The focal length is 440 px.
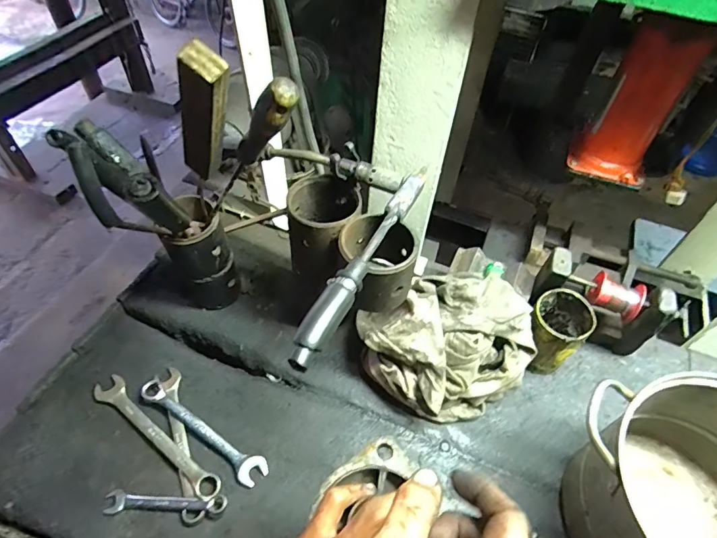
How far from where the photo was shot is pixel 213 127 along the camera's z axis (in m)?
0.324

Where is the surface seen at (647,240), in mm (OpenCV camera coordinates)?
(928, -92, 1413)

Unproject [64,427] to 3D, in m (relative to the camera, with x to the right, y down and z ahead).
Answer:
(-0.387, 0.209, 0.580)

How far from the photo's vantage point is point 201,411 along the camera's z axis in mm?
605

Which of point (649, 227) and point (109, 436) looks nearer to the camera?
point (109, 436)

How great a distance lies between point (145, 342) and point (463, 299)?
469mm

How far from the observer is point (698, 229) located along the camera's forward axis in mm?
983

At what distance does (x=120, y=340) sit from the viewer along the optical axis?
2.134ft

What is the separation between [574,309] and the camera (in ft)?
2.006

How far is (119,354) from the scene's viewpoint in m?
0.642

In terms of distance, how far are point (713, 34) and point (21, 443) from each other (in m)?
1.049

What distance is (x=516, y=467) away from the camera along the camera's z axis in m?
0.564

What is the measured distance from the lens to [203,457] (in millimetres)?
566

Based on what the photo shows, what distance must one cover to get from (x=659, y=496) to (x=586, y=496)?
0.150 meters

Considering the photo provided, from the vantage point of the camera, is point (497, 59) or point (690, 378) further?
point (497, 59)

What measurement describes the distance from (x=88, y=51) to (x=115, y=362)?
2.327 meters

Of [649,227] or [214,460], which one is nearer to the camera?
[214,460]

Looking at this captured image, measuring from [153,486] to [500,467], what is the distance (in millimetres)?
435

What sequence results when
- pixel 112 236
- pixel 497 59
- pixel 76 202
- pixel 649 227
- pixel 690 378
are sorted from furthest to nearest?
pixel 76 202
pixel 497 59
pixel 112 236
pixel 649 227
pixel 690 378

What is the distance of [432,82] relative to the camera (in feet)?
2.179

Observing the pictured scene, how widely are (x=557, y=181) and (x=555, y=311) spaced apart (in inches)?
74.51

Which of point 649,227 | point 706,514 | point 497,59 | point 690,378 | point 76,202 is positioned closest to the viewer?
point 690,378

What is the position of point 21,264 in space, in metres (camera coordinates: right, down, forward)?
(-1.637, -0.021, 2.142)
